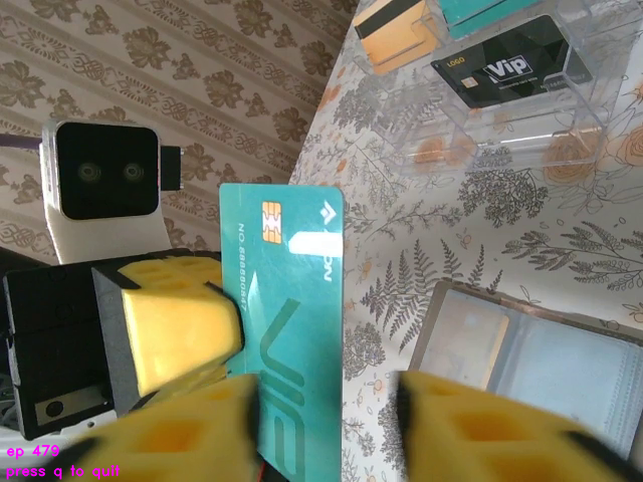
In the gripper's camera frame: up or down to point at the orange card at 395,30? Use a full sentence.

In the camera picture, the jaws need to travel toward the orange card at 395,30 by going up.

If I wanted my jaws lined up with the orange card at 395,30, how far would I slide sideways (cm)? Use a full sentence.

The left/right gap between the gripper fingers and the orange card at 395,30 measures 6.1 cm right.

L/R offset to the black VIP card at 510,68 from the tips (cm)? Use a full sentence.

Relative to the jaws, the side-to-side position of the black VIP card at 510,68 is 12.4 cm right.

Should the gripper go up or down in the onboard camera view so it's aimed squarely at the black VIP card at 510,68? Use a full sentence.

To aim directly at the black VIP card at 510,68, the end effector must shift, in its own camera frame, up.

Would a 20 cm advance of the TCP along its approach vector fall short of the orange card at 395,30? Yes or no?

yes

